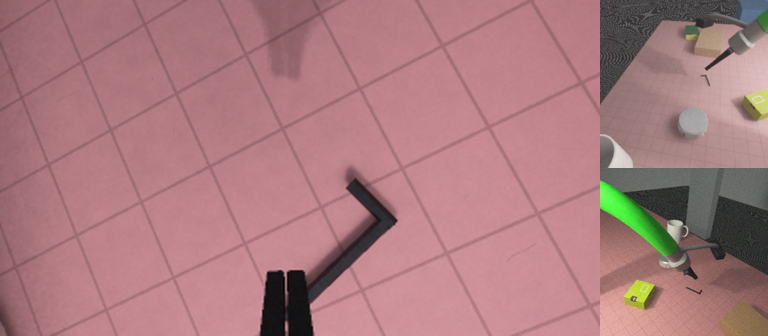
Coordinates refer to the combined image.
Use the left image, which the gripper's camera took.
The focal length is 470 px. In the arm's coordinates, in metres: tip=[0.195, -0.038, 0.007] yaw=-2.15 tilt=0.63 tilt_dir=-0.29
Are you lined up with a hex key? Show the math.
Hex key: at (356, 246)
Spot straight below the gripper: (315, 244)
Offset right in the picture ≈ 0.016 m
Offset up in the picture ≈ 0.001 m
Picture right, in the arm's axes = (cos(yaw), sin(yaw)) = (cos(-2.15), sin(-2.15)) = (-0.547, -0.837)
Picture up, in the arm's axes = (-sin(yaw), cos(yaw)) = (0.837, -0.547)
Move = offset right · picture right + offset up · picture up = 0.016 · (-0.547, -0.837) + 0.001 · (0.837, -0.547) = (-0.008, -0.014) m
New position = tip + move = (0.195, -0.038) + (-0.008, -0.014) = (0.187, -0.052) m
Distance to move = √((-0.008)² + (-0.014)²) = 0.016 m
Lined up (within 0.02 m)? 0.016 < 0.02, so yes
